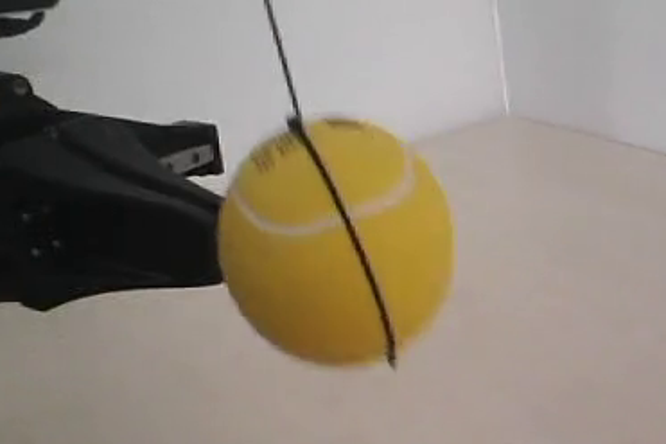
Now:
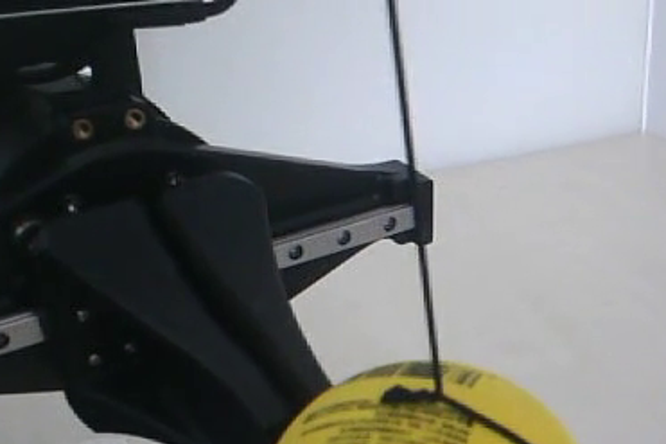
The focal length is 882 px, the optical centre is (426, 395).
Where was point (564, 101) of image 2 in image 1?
[429, 94]
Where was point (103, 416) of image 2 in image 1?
moved
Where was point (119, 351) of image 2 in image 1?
moved
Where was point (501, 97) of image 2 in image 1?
[368, 97]
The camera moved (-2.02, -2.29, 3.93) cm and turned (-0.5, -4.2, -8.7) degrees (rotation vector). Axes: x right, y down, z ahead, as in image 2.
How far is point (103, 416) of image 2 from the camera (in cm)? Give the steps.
In image 1: it moved, so can't triangulate
Depth ≈ 20.0 cm
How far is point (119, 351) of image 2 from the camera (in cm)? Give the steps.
In image 1: it moved, so can't triangulate
Depth ≈ 19.4 cm
